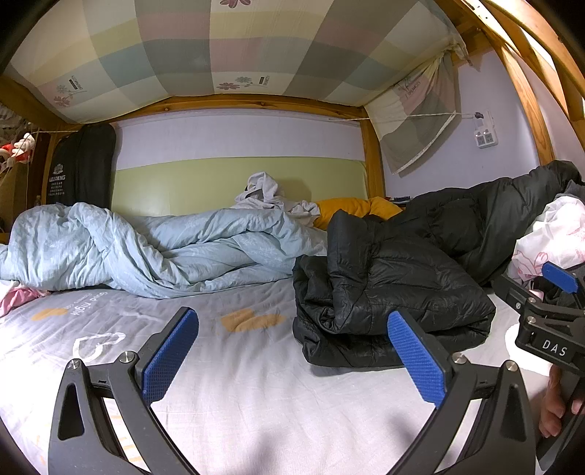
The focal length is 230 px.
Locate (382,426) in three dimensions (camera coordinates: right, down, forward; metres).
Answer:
(0.082, 0.165, 0.140)

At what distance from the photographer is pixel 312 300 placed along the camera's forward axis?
0.862 ft

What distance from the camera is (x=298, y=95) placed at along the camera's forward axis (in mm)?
987

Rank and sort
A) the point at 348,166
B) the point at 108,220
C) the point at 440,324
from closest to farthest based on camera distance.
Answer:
the point at 440,324
the point at 108,220
the point at 348,166

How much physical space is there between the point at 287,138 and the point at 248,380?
116.6 centimetres

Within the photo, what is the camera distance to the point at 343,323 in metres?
0.22

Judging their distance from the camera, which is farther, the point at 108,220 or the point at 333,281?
the point at 108,220

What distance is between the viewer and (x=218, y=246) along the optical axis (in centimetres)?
70.2

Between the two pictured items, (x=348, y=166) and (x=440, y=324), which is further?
(x=348, y=166)

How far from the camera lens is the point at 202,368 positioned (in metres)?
0.26

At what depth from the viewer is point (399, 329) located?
92 millimetres

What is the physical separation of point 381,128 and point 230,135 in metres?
0.82

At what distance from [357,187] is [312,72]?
0.71 meters

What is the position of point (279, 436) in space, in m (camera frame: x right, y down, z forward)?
(-0.011, 0.173, 0.146)

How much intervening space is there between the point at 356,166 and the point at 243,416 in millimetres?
1340

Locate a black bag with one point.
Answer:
[82, 164]

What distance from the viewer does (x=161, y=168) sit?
956 mm

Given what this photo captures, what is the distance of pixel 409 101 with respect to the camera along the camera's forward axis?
803 millimetres

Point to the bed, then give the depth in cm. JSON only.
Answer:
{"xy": [256, 394], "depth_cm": 21.0}
